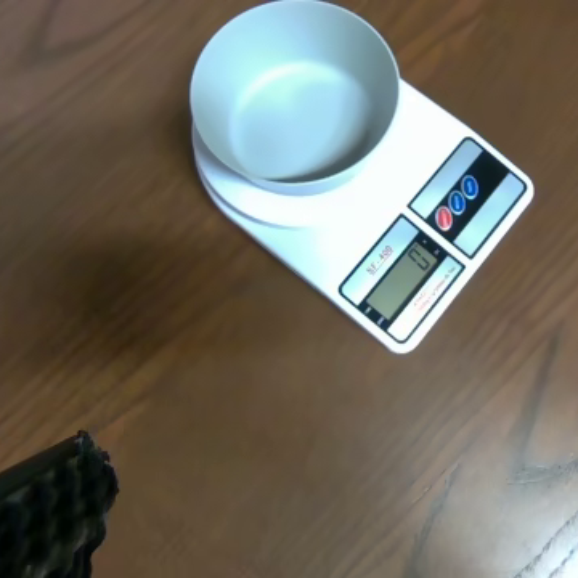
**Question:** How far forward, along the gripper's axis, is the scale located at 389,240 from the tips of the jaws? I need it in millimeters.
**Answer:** Around 251 mm

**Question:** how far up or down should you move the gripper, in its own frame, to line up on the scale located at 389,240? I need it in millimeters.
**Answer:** Down: 50 mm

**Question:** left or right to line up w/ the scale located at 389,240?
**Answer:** Right

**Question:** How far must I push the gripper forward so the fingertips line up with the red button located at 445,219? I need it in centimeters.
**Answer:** Around 26.3 cm

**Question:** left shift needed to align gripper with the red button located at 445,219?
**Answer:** No

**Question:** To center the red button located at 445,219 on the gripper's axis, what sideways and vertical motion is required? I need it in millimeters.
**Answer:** Right: 58 mm; down: 40 mm

